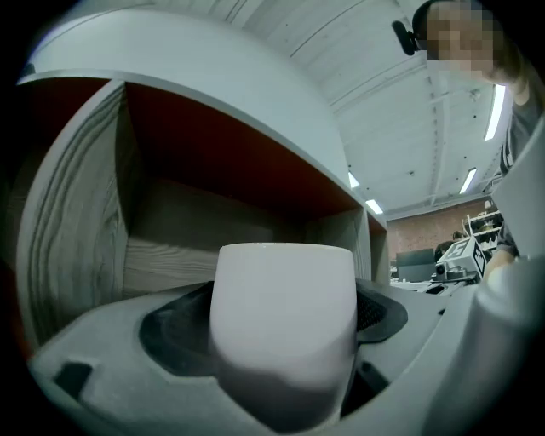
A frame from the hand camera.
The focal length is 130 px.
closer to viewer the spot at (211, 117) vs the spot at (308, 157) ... the spot at (211, 117)
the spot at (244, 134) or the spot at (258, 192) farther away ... the spot at (258, 192)
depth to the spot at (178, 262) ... 138 mm
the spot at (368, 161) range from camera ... 1953 mm
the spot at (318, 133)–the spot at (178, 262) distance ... 631 mm
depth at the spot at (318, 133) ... 483 mm
